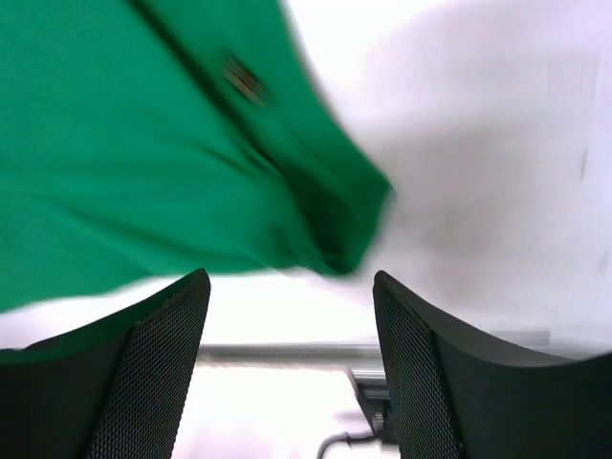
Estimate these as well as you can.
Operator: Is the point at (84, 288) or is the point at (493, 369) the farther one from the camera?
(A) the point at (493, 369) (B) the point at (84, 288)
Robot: B
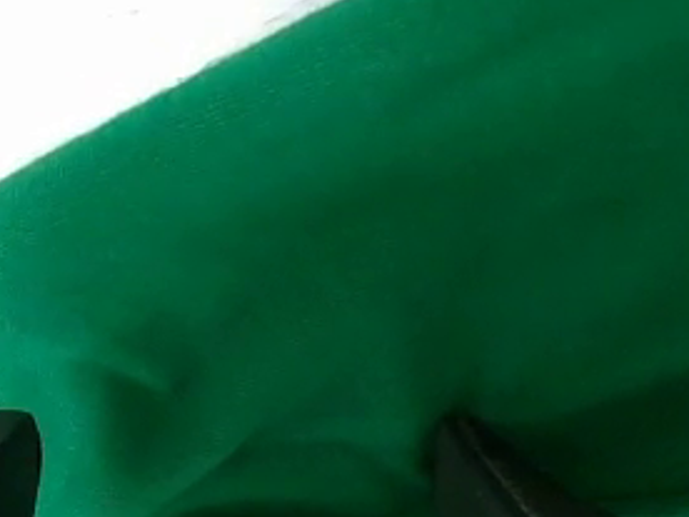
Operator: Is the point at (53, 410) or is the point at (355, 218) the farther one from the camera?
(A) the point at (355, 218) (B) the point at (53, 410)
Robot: B
